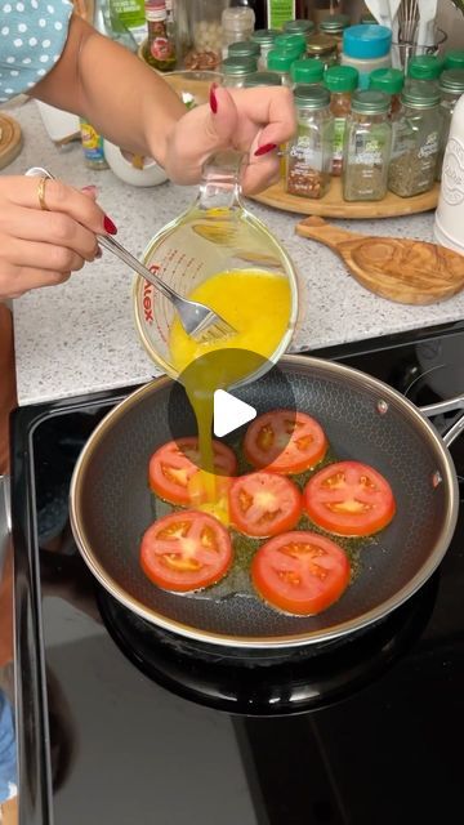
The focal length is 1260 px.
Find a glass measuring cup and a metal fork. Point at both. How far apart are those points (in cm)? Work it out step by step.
Glass measuring cup: at (206, 257), depth ≈ 91.2 cm
Metal fork: at (183, 306), depth ≈ 86.7 cm
Gap across the image ≈ 4.2 cm
Depth gap = 91.2 - 86.7 = 4.5 cm
Total distance = √(gap across the image² + depth gap²) = √(4.2² + 4.5²) = 6.2 cm
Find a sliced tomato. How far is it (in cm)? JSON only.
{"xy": [300, 572], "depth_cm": 80.6}
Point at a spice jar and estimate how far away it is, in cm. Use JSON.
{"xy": [311, 143], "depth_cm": 110.8}
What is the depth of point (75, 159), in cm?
126.2
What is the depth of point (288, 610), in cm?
79.9
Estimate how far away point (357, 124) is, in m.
1.08
